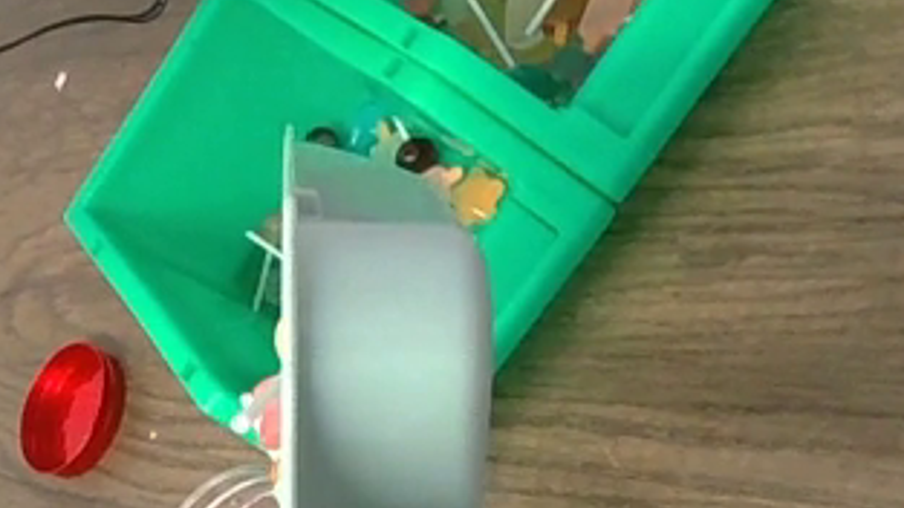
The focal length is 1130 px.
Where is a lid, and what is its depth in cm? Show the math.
Pixel: (76, 399)
Edges: (43, 470), (103, 349)
Apparent size = √((103 − 43)² + (470 − 349)²) = 135 px
Actual size ≈ 6.4 cm
Depth = focal length × actual size / apparent size = 1130 × 6.4 / 135 = 53.6 cm
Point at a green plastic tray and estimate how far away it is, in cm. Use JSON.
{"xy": [267, 62], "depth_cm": 44.8}
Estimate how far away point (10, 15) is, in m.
0.746
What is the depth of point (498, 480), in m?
0.360
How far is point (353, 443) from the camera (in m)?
0.122
